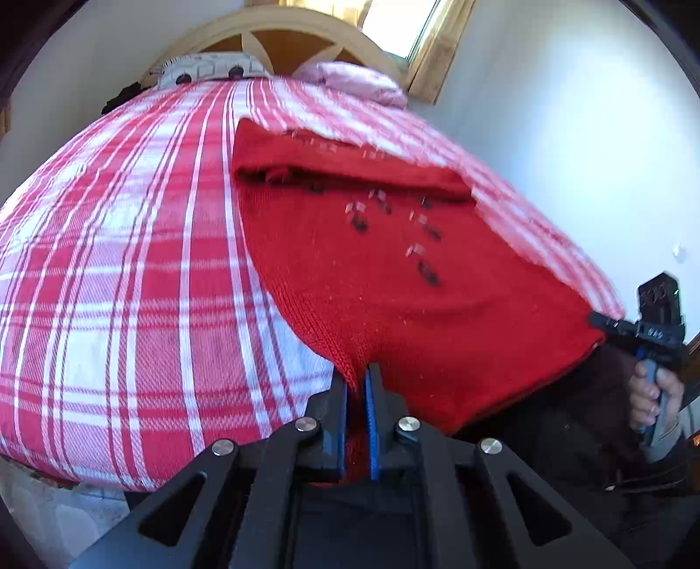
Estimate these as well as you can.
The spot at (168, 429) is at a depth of 4.6 inches.
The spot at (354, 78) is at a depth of 42.1 inches.
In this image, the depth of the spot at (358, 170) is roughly 13.8 inches.
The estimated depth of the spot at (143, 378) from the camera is 5.0 inches.
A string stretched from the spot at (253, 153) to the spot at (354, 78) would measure 49.8 inches.
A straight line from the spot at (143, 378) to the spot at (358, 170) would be 13.9 inches long.
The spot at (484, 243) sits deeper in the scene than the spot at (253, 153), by 2.3 inches.
